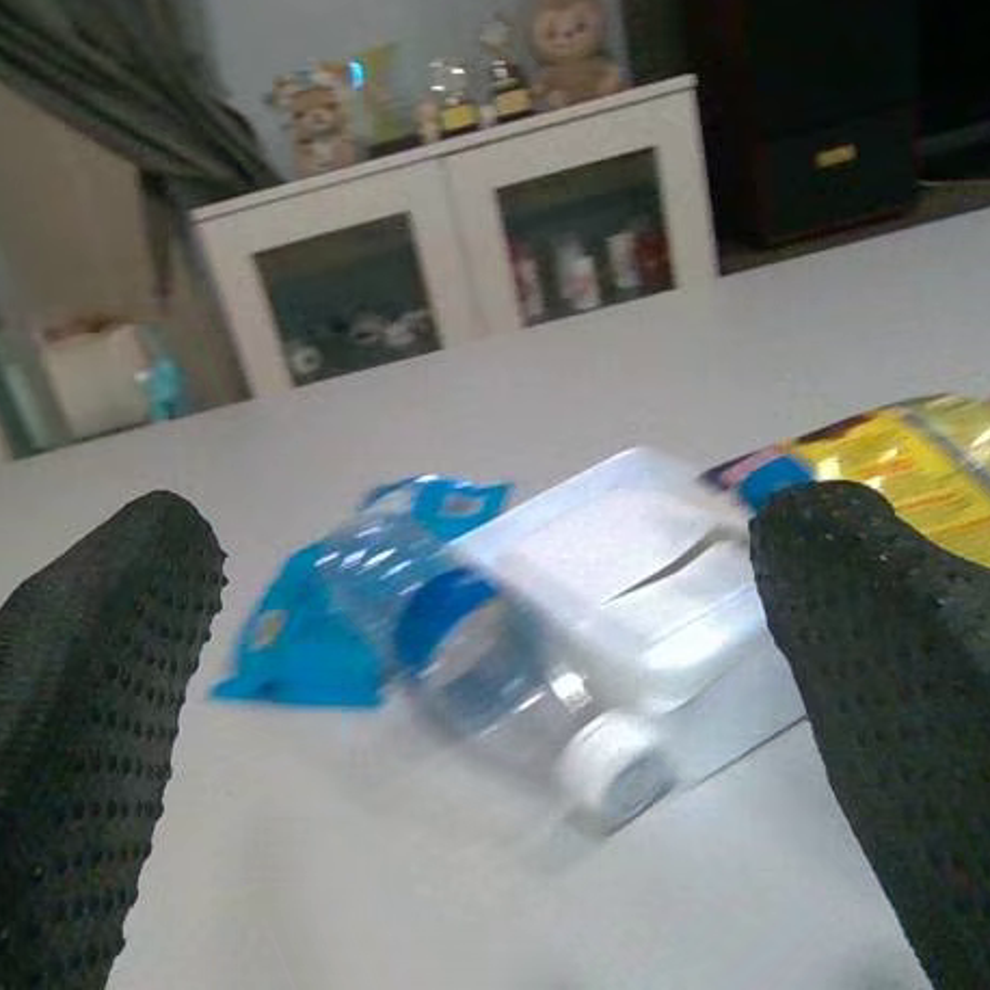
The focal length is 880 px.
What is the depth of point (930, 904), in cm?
6.7
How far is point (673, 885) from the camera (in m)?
0.224
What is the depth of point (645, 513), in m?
0.344
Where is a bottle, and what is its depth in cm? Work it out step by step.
Position in the image: (476, 660)
Opposite edges: (439, 724), (543, 620)
Apparent size = √((543 − 439)² + (724 − 620)²) = 147 px
Real size ≈ 5.1 cm
Distance from the camera = focal length × real size / apparent size = 880 × 5.1 / 147 = 30.5 cm
